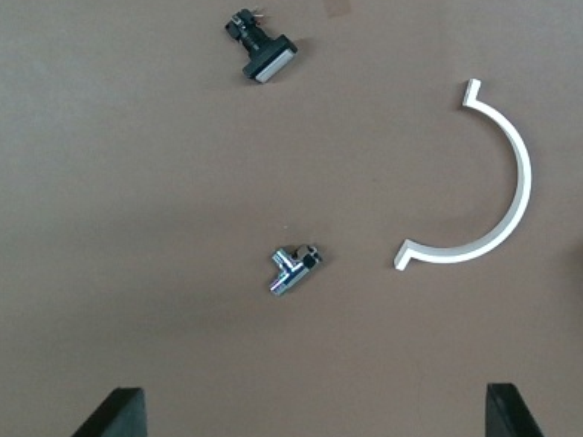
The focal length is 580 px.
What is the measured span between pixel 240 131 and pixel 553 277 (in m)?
0.34

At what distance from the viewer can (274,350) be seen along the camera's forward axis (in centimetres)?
61.1

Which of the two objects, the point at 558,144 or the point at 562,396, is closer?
the point at 558,144

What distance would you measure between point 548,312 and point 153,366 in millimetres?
411

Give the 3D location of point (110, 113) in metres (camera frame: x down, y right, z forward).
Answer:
(-0.104, -0.176, 0.581)

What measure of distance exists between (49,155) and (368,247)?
0.33 metres

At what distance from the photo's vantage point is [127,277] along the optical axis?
2.022 feet

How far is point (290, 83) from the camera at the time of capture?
55.0 centimetres

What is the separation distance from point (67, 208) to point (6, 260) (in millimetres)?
88

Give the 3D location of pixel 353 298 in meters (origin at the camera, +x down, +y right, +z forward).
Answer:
(0.080, 0.063, 0.587)

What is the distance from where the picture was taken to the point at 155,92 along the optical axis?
1.872 ft

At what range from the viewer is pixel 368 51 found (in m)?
0.53

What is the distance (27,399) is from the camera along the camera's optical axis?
0.66 m

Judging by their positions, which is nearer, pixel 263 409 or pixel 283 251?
pixel 283 251

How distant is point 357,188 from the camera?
56.2 cm

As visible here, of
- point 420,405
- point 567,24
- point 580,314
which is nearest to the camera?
point 567,24

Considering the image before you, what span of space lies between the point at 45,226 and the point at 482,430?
0.50 m

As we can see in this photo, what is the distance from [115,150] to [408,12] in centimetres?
31.6

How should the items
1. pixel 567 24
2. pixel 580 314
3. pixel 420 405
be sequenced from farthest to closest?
pixel 420 405
pixel 580 314
pixel 567 24

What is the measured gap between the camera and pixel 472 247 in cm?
54.9

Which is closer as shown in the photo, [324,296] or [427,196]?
[427,196]

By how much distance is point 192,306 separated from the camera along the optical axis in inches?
24.14

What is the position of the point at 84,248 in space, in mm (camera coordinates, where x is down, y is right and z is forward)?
(30, -209, 616)
